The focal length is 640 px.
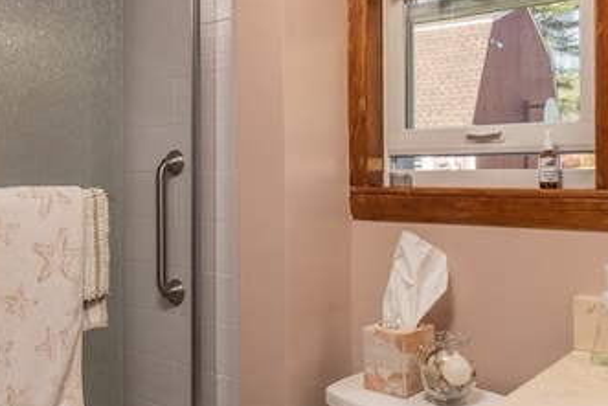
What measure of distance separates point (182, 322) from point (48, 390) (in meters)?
0.46

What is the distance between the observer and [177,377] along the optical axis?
6.42ft

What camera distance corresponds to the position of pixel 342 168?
1601 millimetres

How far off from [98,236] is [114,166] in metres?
0.24

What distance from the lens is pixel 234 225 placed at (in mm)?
1917

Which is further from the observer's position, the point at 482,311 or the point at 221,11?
the point at 221,11

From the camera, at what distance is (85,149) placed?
5.76ft

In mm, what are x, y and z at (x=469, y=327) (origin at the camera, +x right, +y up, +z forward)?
(376, -284, 1412)

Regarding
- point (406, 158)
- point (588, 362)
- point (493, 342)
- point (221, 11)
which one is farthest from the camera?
point (221, 11)

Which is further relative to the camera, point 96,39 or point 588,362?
point 96,39

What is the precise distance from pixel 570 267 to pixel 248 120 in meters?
0.79

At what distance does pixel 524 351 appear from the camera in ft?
4.34

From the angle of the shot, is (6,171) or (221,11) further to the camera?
(221,11)

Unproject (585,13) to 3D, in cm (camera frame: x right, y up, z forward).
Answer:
(60, 40, 129)

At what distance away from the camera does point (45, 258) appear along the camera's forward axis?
1552 mm

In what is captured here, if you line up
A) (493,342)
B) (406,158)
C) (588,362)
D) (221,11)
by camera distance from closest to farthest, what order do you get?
(588,362) < (493,342) < (406,158) < (221,11)

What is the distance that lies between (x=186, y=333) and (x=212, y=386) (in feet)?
0.59

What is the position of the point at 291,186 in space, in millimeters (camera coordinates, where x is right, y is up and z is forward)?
(-25, 37, 1462)

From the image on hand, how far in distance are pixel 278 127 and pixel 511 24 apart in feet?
1.92

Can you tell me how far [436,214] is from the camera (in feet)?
4.79

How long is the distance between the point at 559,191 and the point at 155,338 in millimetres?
1265

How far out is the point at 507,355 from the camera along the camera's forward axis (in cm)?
135

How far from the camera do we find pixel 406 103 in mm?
1608
